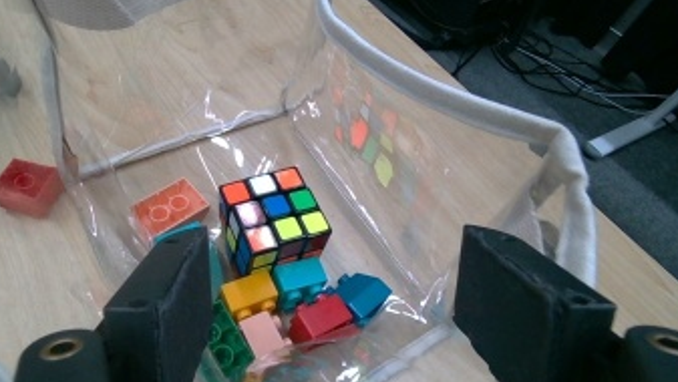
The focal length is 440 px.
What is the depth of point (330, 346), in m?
0.293
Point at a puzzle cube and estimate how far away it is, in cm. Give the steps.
Position in the image: (274, 224)
Edge pixels: (223, 232), (318, 207)
Apparent size = sqrt((318 - 223)^2 + (232 - 207)^2) = 98 px
Real size ≈ 6.5 cm
Distance from the camera = focal length * real size / apparent size = 440 * 6.5 / 98 = 29.2 cm
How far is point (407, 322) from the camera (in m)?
0.314
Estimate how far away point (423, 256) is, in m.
0.349
